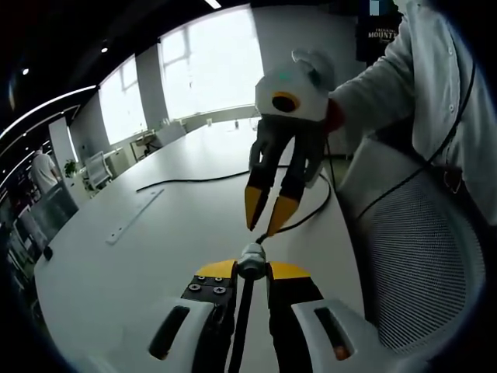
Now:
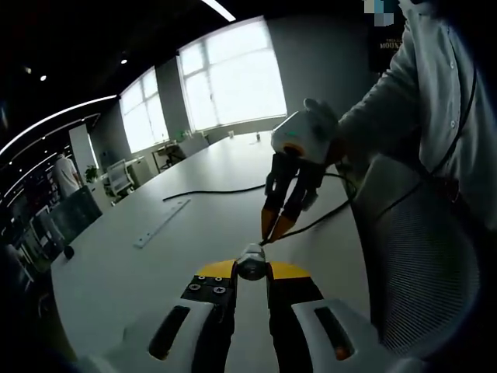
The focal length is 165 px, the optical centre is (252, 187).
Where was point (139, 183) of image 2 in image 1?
[116, 175]
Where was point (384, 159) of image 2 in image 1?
[373, 145]
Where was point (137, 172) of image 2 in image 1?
[115, 163]
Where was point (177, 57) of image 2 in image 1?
[158, 45]
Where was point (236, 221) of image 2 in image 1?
[211, 212]
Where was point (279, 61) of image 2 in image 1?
[262, 49]
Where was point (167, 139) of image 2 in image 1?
[145, 129]
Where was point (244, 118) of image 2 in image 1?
[223, 106]
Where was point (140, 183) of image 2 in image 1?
[117, 174]
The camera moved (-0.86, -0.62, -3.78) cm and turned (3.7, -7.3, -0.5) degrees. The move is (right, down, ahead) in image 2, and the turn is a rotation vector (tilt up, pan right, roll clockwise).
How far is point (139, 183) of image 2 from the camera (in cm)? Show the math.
Match in image 1: (116, 175)
Lens distortion: too large to triangulate
Depth by eye: about 293.9 cm
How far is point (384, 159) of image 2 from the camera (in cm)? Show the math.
Match in image 1: (373, 145)
Lens distortion: too large to triangulate
Depth by eye: about 28.7 cm
